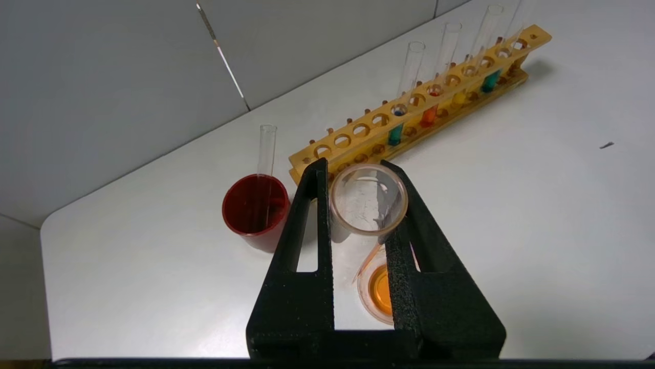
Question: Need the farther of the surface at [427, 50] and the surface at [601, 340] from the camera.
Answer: The surface at [427, 50].

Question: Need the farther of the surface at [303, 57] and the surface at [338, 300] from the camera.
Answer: The surface at [303, 57].

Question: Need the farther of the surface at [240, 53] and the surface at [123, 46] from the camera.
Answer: The surface at [240, 53].

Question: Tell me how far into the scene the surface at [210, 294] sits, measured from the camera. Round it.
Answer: 44 cm.

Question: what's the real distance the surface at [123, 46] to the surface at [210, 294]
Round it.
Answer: 33 cm.

